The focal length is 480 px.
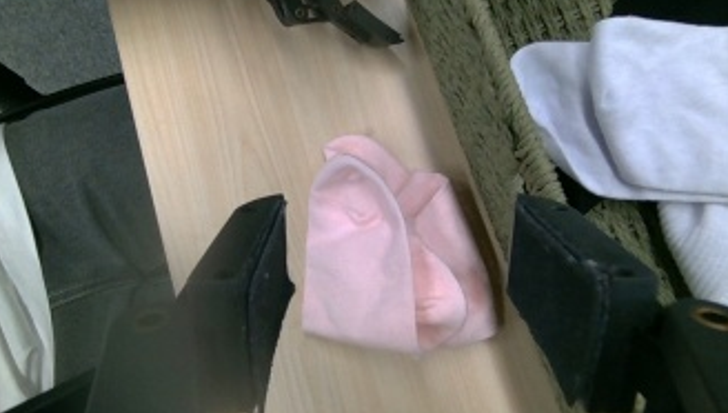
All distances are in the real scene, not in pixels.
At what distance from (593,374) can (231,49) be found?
12.22 inches

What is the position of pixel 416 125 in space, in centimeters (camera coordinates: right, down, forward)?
(3.2, -5.1, 30.1)

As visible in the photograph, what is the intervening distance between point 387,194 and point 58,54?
1210 millimetres

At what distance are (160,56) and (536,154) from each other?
0.893 feet

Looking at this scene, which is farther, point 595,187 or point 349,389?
point 349,389

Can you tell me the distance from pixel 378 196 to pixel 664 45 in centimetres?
16.1

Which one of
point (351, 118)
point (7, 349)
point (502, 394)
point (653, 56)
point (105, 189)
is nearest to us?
point (653, 56)

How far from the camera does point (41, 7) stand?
116.0cm

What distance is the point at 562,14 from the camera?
291 millimetres

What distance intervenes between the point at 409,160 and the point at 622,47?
127mm

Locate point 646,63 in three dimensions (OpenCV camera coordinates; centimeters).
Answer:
(14.0, -7.1, 23.9)

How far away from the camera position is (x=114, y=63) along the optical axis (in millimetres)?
1111

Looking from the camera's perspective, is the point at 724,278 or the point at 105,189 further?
the point at 105,189

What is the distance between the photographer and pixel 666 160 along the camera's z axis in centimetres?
24.3

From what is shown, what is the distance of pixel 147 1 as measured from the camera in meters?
0.339

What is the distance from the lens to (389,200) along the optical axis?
0.819 ft

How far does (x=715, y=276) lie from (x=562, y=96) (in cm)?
11.8

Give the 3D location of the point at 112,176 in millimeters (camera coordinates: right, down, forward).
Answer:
(-215, -26, 406)

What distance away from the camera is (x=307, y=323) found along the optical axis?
0.958ft

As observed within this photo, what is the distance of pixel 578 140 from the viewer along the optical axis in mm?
257

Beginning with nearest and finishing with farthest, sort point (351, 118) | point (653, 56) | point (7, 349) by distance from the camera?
point (653, 56) → point (351, 118) → point (7, 349)

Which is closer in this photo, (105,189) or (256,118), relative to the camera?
(256,118)

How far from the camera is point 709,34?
0.777 feet
